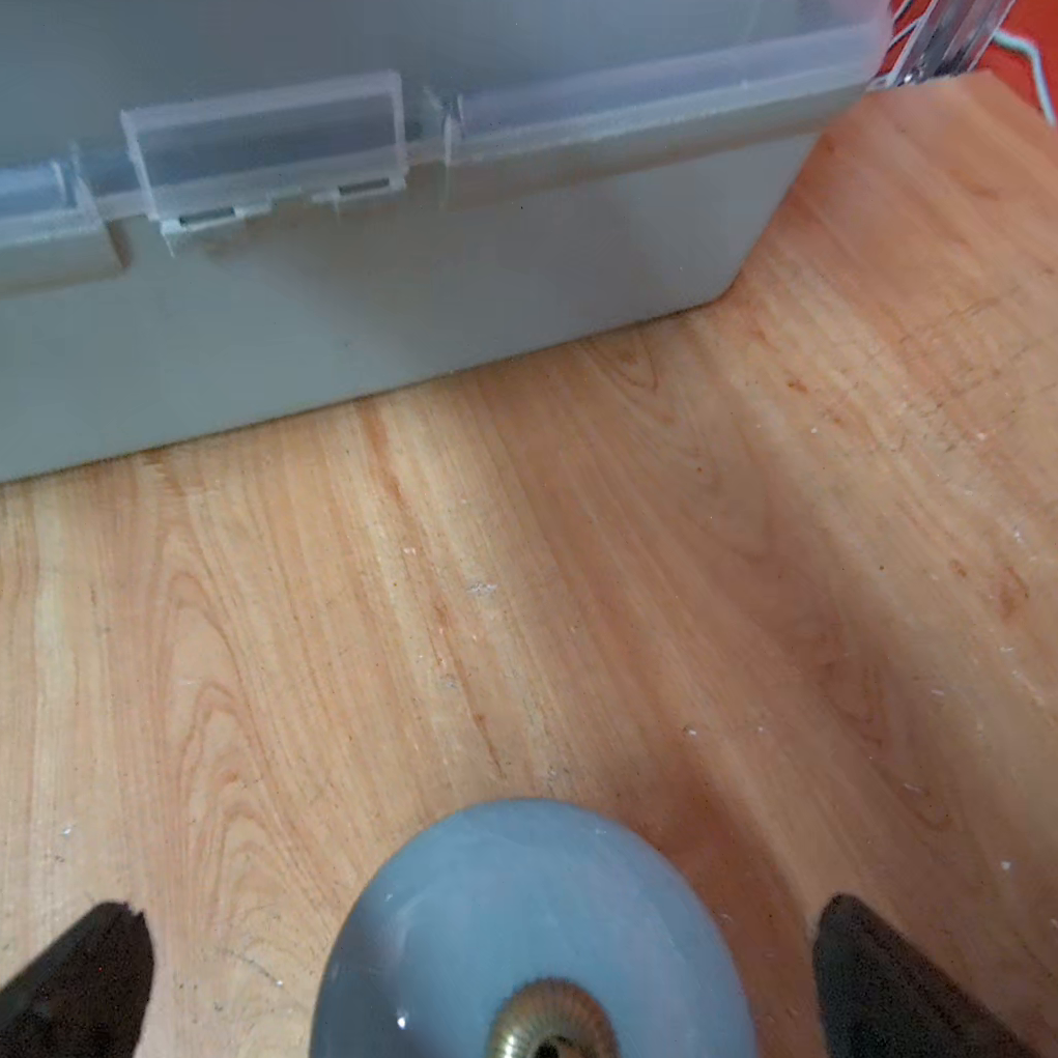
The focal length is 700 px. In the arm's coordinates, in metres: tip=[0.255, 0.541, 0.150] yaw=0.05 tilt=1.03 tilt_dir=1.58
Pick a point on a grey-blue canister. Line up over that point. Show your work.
Grey-blue canister: at (535, 993)
Going straight down, the gripper lands at: (469, 953)
Gap right in the picture ≈ 0.011 m
Gap up in the picture ≈ -0.006 m
Picture right, in the arm's axes = (cos(yaw), sin(yaw)) = (cos(0.05), sin(0.05)) = (0.999, 0.050)
Picture up, in the arm's axes = (-sin(yaw), cos(yaw)) = (-0.050, 0.999)
Move = gap right * picture right + gap up * picture up = 0.011 * (0.999, 0.050) + (-0.006) * (-0.050, 0.999) = (0.011, -0.005) m
Goal = tip + move = (0.255, 0.541) + (0.011, -0.005) = (0.266, 0.536) m
Distance to move = sqrt(0.011^2 + (-0.005)^2) = 0.012 m
Lined up before the move (within 0.02 m)? 0.012 < 0.02, so yes
